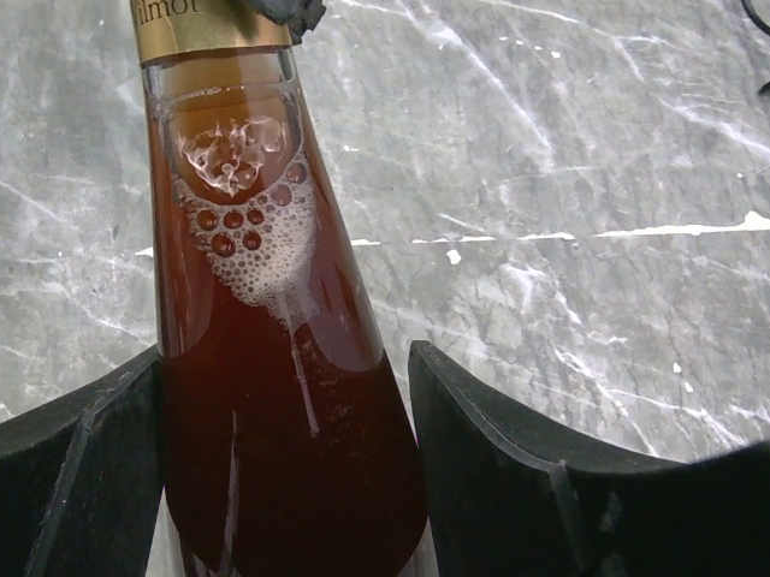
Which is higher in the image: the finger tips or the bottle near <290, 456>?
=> the finger tips
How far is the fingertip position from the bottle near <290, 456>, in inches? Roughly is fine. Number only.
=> 2
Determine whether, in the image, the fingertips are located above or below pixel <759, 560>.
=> above
